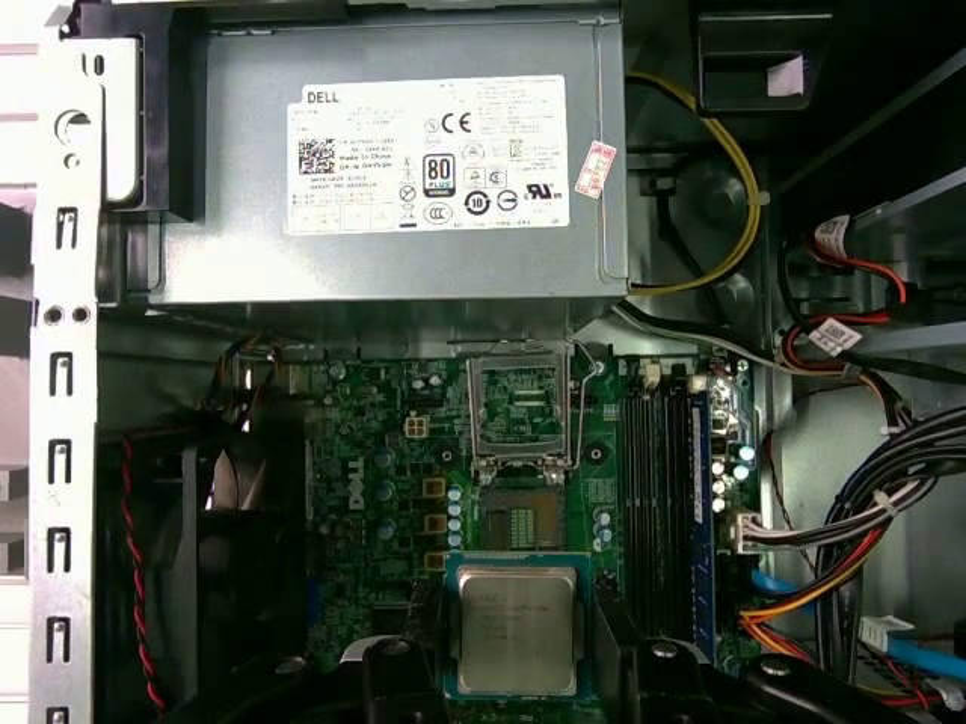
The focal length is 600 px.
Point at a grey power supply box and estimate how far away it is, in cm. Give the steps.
Pixel: (414, 169)
Opposite edges: (206, 181), (624, 172)
Span in the image = sqrt((624 - 206)^2 + (181 - 172)^2) = 418 px
Physical span ≈ 11.6 cm
Depth = focal length * physical span / span in the image = 600 * 11.6 / 418 = 16.7 cm
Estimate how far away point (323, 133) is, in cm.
16.6
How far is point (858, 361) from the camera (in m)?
0.23
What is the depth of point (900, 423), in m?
0.26
